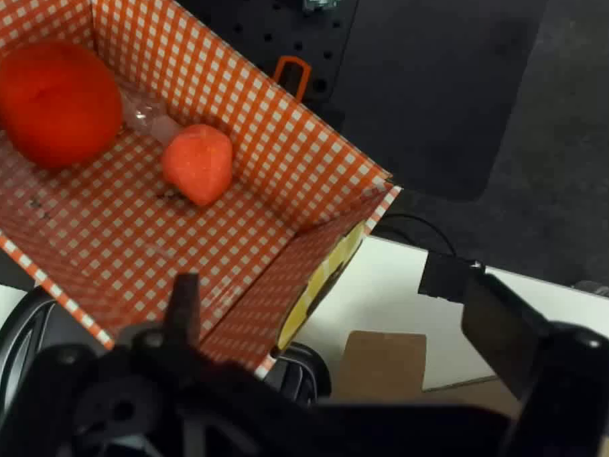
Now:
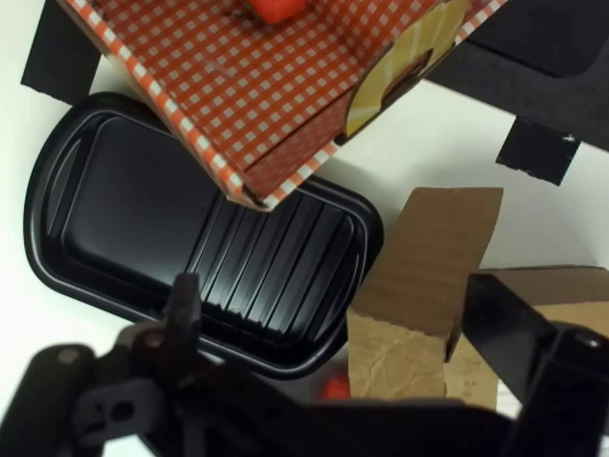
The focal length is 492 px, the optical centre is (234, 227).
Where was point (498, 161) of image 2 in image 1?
[419, 292]
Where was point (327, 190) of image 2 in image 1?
hidden
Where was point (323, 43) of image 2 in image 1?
[251, 211]
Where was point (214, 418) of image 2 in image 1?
on the gripper
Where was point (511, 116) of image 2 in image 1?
[424, 252]
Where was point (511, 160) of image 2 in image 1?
[430, 290]
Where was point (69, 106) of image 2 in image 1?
[17, 290]
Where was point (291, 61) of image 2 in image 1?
[225, 234]
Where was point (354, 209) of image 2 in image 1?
[297, 357]
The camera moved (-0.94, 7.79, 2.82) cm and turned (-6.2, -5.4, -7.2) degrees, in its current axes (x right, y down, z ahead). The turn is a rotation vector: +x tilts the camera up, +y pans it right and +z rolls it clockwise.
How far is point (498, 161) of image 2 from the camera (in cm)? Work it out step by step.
Match in image 1: (419, 292)
Lens distortion: small
With the camera's turn undone = (419, 292) rotated by (6.2, 5.4, 7.2) degrees = (465, 266)
Disparity in y = 266 - 161 = 105 px
Pixels from centre = 266 - 227 = 39 px
Depth = (focal length × move down - pixels from centre × move ahead) / disparity = (492 × 7.79 - 39 × 2.82) / 105 = (3832.68 - 109.98) / 105 = 3722.7 / 105 = 35.5 cm
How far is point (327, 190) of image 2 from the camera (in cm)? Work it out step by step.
Match in image 1: hidden, so can't triangulate
Estimated depth ≈ 33.7 cm
